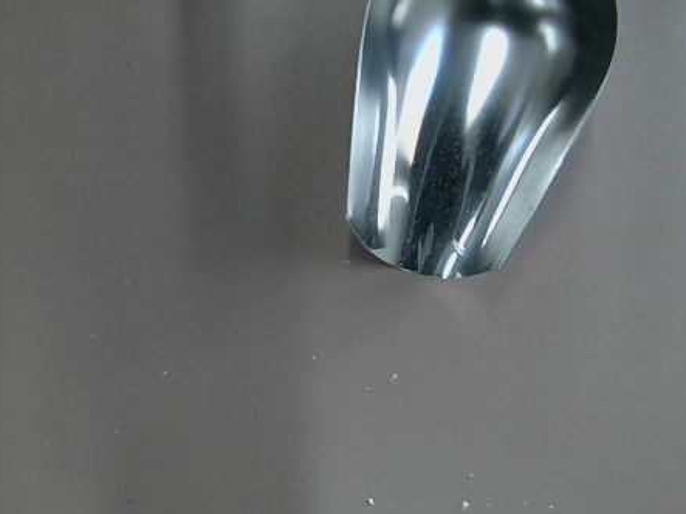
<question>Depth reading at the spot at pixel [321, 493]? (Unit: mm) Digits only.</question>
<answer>311</answer>
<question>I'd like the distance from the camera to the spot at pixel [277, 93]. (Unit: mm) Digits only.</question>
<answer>317</answer>
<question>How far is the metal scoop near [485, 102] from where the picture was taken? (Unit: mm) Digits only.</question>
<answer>289</answer>
